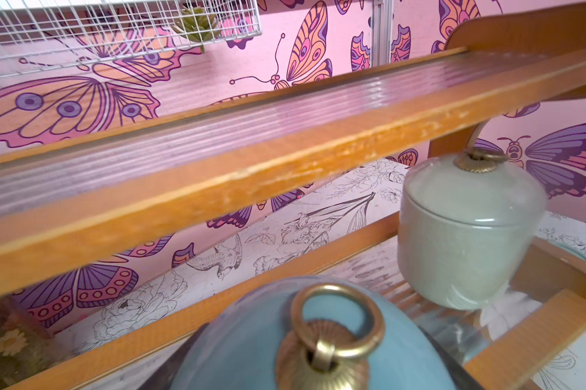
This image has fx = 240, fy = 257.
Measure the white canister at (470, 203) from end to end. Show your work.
True size ≈ 9.9 cm
Opposite edges: (427, 299), (494, 151)
Size in pixels = √((494 − 427)² + (299 − 151)²) = 162 px
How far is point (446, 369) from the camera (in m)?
0.069
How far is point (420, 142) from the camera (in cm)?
7.2
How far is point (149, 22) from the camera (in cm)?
34.7
